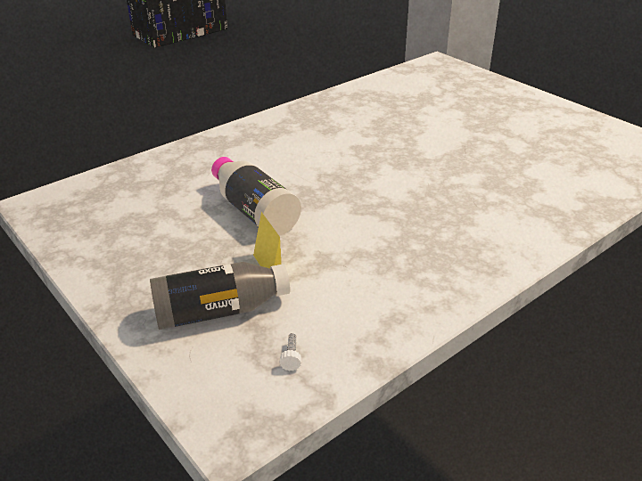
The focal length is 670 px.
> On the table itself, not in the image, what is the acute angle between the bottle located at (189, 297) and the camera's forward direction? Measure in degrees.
74
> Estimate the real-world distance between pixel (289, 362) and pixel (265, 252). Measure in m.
0.152
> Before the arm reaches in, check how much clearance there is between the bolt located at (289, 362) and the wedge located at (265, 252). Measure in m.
0.093
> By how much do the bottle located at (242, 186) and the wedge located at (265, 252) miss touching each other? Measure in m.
0.017
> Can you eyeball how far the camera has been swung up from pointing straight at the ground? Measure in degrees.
54
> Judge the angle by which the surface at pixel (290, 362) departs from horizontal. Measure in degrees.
90
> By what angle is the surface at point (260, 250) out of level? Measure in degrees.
76
